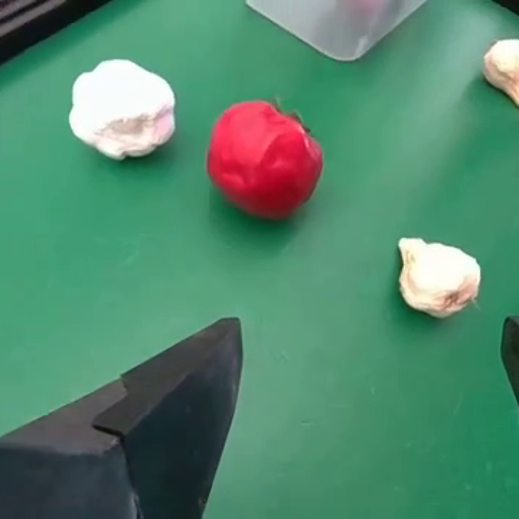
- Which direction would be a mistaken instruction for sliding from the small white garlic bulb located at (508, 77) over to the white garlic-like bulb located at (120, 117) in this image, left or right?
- right
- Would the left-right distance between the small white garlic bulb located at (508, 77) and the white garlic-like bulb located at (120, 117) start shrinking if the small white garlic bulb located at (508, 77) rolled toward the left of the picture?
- yes
